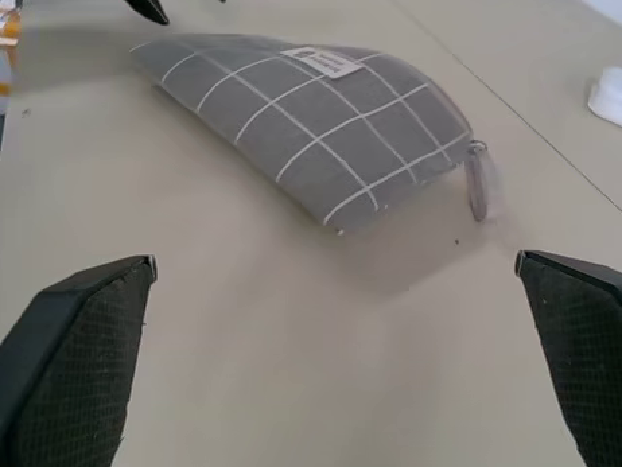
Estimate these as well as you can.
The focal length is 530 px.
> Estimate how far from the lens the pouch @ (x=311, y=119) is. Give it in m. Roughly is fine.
About 0.29 meters
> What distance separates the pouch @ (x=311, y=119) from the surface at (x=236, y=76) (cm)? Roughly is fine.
About 6 centimeters
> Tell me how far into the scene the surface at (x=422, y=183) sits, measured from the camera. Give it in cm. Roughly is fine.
About 28 centimeters
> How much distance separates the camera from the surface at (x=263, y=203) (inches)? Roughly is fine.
About 12 inches
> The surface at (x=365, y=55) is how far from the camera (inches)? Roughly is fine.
About 13 inches
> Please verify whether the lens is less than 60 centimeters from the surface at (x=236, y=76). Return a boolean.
True
